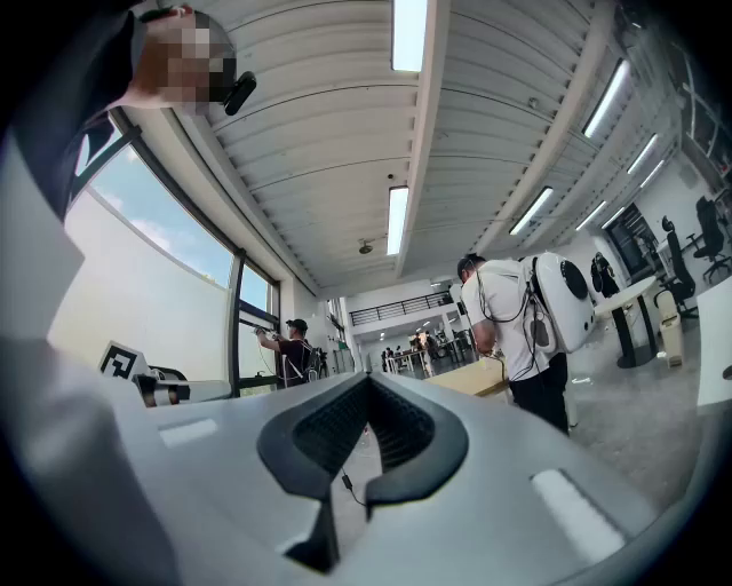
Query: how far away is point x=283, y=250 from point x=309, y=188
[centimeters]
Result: 99.3 cm.
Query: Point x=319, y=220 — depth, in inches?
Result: 86.0 in.
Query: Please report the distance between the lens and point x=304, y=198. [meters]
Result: 1.818 m.
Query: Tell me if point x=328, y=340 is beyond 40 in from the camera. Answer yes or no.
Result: Yes.
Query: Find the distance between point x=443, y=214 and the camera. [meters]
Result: 2.542 m.
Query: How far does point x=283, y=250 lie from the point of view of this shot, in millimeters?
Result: 2294 mm.
